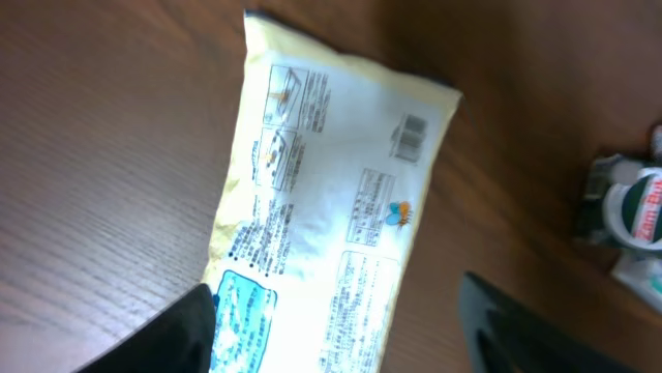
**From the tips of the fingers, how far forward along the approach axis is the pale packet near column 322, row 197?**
It's 10.1 cm.

